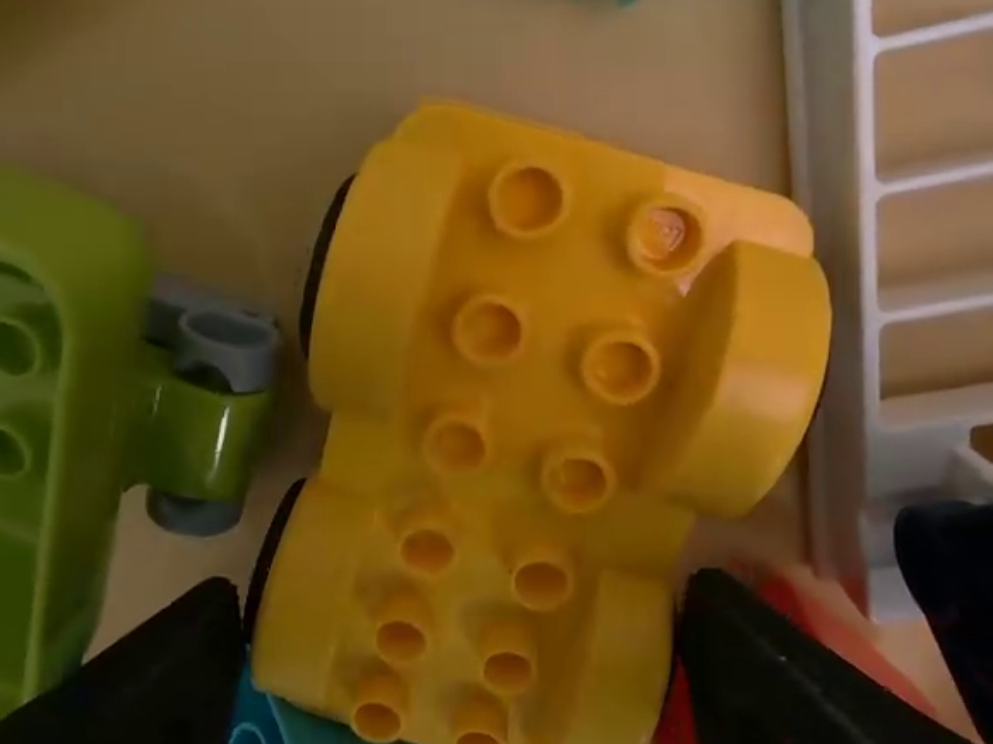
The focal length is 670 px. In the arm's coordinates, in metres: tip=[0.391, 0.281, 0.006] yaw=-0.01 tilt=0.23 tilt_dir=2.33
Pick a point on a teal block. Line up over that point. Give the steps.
Teal block: at (326, 741)
Going straight down, the gripper lands at: (463, 611)
Gap right in the image ≈ -0.018 m
Gap up in the image ≈ -0.016 m
Image right, in the arm's axes = (cos(yaw), sin(yaw)) = (cos(-0.01), sin(-0.01)) = (1.000, -0.010)
Image up, in the arm's axes = (-sin(yaw), cos(yaw)) = (0.010, 1.000)
Move = gap right × image right + gap up × image up = -0.018 × (1.000, -0.010) + (-0.016) × (0.010, 1.000) = (-0.018, -0.016) m
Target = tip + move = (0.391, 0.281) + (-0.018, -0.016) = (0.373, 0.265) m
Length of the move = √((-0.018)² + (-0.016)²) = 0.024 m
Lined up before the move (within 0.02 m)? 0.024 ≥ 0.02, so no
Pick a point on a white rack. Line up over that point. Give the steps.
White rack: at (834, 259)
Going straight down, the gripper lands at: (463, 611)
Gap right in the image ≈ 0.050 m
Gap up in the image ≈ 0.048 m
Image right, in the arm's axes = (cos(yaw), sin(yaw)) = (cos(-0.01), sin(-0.01)) = (1.000, -0.010)
Image up, in the arm's axes = (-sin(yaw), cos(yaw)) = (0.010, 1.000)
Move = gap right × image right + gap up × image up = 0.050 × (1.000, -0.010) + 0.048 × (0.010, 1.000) = (0.050, 0.048) m
Target = tip + move = (0.391, 0.281) + (0.050, 0.048) = (0.441, 0.329) m
Length of the move = √(0.050² + 0.048²) = 0.069 m
Lined up before the move (within 0.02 m)? 0.069 ≥ 0.02, so no
